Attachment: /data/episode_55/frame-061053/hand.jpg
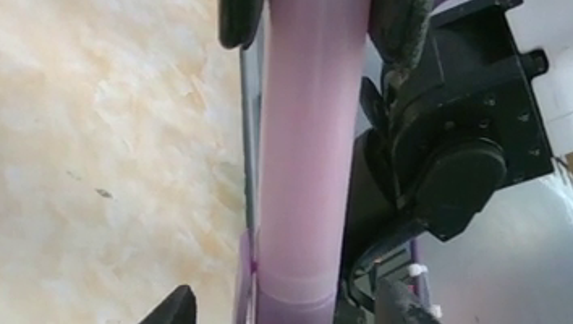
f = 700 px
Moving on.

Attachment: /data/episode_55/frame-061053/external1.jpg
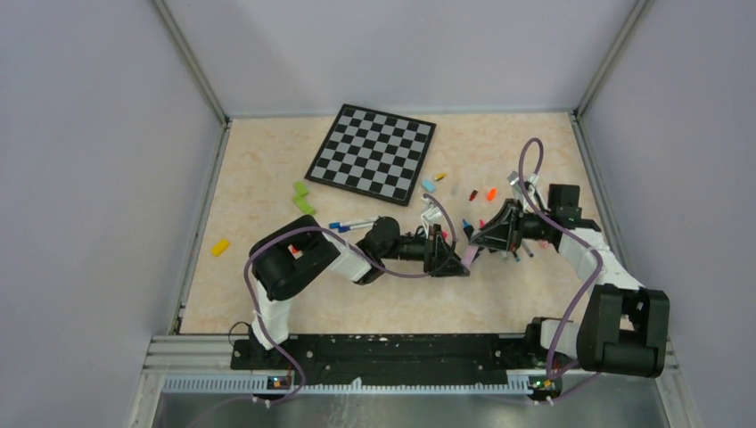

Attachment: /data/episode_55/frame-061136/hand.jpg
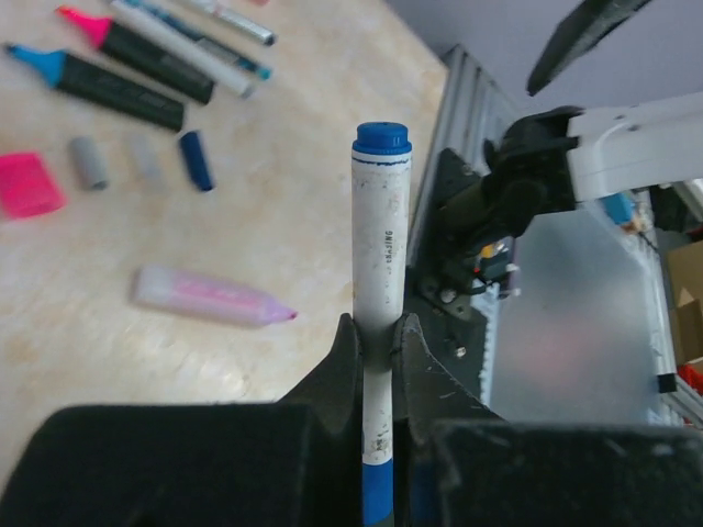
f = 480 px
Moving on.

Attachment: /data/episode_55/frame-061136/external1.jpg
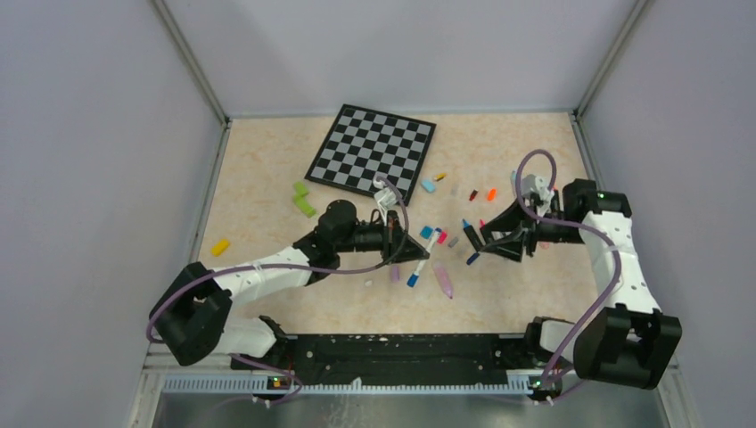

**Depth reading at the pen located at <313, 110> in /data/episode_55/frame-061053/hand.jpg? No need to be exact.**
10 cm

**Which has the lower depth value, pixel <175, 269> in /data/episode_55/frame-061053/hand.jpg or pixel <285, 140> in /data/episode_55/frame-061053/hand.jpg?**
pixel <285, 140> in /data/episode_55/frame-061053/hand.jpg

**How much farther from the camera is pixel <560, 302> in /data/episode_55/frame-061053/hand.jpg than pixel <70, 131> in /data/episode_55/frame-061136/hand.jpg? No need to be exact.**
35 cm

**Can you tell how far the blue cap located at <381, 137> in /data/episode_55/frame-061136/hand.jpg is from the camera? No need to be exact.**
12 cm

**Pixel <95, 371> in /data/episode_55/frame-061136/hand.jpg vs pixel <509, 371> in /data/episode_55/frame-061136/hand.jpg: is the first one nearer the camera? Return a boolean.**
true

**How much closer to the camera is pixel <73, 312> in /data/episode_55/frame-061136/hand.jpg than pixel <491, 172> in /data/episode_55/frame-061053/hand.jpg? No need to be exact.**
5 cm

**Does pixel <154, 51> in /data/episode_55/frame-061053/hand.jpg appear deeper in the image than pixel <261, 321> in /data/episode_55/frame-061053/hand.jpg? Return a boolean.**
true

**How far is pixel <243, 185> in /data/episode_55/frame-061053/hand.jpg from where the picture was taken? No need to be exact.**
38 cm

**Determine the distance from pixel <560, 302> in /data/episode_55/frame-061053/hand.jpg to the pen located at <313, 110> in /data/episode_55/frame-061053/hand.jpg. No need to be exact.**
61 cm

